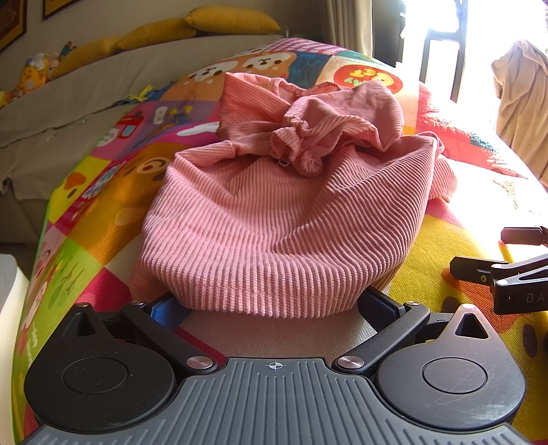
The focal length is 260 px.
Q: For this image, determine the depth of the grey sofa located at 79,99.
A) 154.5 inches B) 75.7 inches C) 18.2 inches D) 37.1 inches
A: D
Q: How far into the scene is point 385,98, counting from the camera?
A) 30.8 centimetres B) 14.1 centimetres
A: A
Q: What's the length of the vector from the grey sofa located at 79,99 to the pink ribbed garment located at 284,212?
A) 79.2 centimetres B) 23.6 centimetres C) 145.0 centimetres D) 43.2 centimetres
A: C
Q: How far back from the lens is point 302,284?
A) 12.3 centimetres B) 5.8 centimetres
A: A
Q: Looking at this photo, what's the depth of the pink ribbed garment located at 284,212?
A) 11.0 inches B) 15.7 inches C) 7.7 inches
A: C
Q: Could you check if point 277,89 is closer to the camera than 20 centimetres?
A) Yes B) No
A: B
